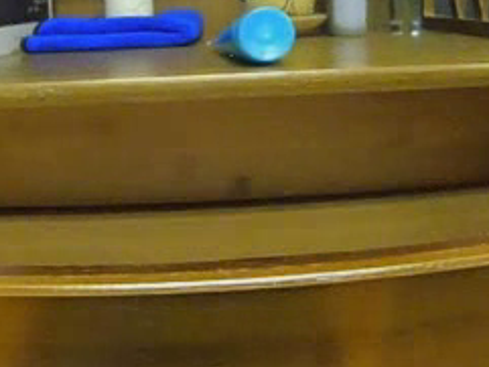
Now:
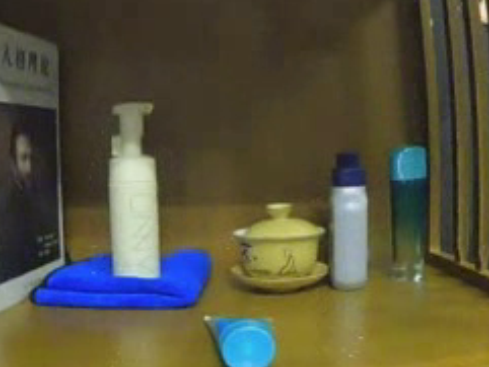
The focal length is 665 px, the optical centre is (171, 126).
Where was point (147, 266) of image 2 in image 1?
[142, 7]
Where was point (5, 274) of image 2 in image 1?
out of view
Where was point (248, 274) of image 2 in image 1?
hidden
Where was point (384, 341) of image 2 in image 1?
[394, 56]
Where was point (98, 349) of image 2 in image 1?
[98, 66]
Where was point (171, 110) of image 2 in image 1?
out of view
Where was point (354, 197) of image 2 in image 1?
out of view
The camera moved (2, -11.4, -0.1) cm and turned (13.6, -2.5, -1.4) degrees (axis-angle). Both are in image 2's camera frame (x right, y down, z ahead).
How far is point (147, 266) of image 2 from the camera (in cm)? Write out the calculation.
In image 1: (142, 7)
Lens distortion: too large to triangulate
Estimated depth ≈ 58.1 cm
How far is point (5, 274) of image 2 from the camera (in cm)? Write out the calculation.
In image 1: out of view, so can't triangulate
Estimated depth ≈ 52.3 cm
